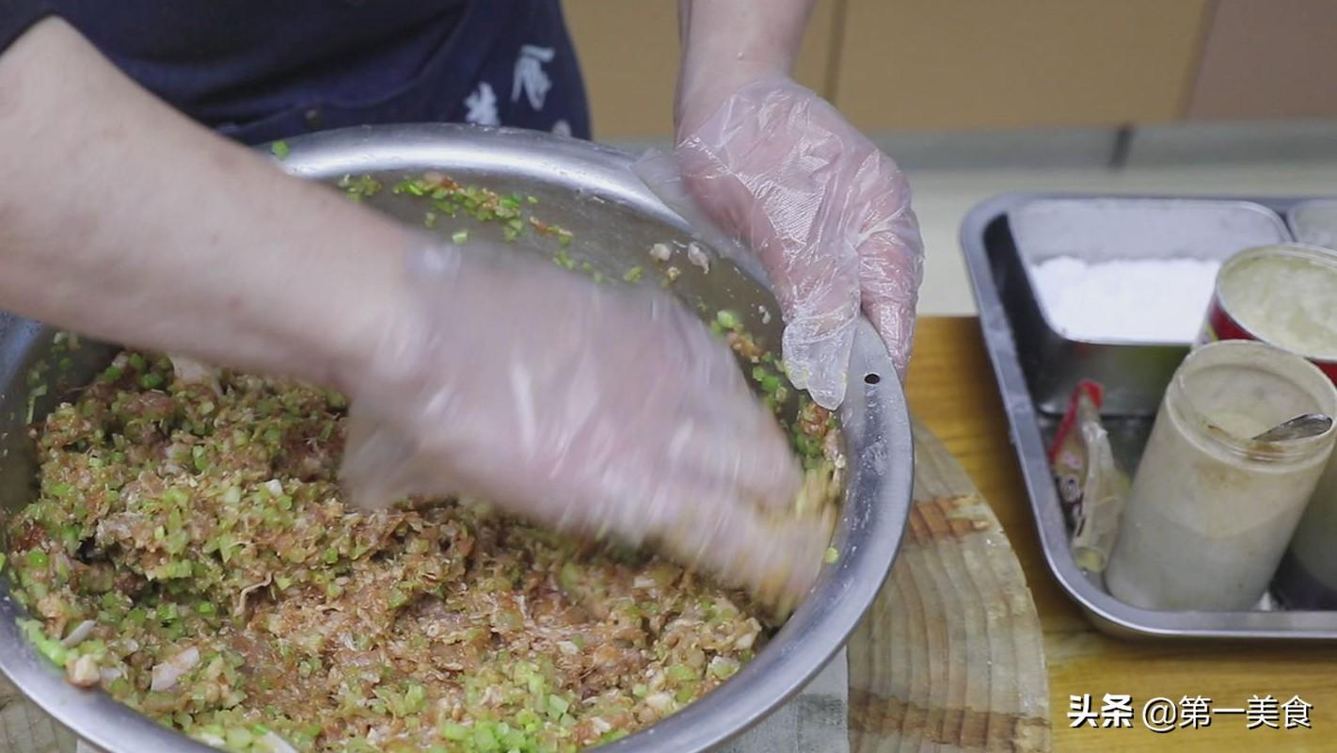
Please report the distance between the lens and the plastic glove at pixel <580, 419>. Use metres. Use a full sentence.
The z-distance from the camera to the plastic glove at pixel <580, 419> is 0.651 metres.
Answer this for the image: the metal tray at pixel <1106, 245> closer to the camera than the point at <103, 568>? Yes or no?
No.
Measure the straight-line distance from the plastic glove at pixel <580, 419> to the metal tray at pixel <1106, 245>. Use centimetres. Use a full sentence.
The segment joining the plastic glove at pixel <580, 419> and the metal tray at pixel <1106, 245> has a length of 38.3 centimetres.
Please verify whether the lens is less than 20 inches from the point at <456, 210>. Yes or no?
No.
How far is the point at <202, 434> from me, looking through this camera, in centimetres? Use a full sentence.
From the viewpoint of this photo, the point at <202, 434> is 72.8 centimetres away.
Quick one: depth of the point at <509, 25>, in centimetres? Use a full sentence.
The point at <509, 25> appears at a camera distance of 85.7 centimetres.
